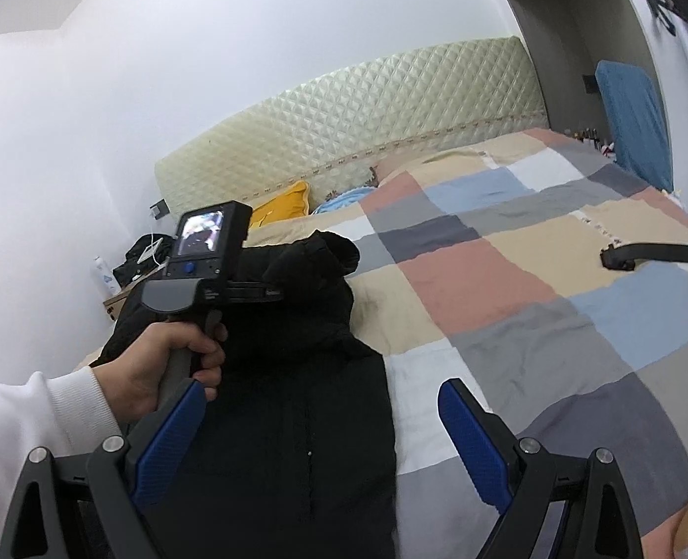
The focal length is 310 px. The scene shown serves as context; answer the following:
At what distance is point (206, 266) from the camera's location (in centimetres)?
25.2

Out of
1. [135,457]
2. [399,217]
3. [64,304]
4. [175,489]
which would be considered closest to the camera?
[135,457]

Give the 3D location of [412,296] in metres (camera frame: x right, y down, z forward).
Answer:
(0.105, 0.025, 0.459)

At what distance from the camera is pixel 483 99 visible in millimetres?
927

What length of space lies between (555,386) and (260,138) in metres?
1.227

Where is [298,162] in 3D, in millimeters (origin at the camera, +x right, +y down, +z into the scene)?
(-174, -464, 1140)

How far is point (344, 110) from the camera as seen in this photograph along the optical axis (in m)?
1.036

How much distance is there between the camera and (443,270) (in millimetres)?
491

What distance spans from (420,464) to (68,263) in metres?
1.654

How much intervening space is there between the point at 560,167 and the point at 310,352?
0.814 m

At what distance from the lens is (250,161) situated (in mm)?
1150

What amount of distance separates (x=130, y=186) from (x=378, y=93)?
1.366 m

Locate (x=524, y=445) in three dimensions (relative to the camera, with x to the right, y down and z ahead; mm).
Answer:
(54, 47, 68)

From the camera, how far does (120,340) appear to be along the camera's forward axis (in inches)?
14.93

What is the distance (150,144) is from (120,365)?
149.7cm

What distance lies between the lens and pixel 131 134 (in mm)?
1182

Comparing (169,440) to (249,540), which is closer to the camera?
(169,440)

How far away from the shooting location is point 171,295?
0.222m

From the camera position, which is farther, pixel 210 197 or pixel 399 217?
pixel 210 197

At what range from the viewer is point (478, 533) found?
147 mm

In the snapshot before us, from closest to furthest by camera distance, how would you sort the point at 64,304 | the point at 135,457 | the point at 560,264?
the point at 135,457 → the point at 560,264 → the point at 64,304

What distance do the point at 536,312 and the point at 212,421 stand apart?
1.316 ft

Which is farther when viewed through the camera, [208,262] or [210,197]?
[210,197]
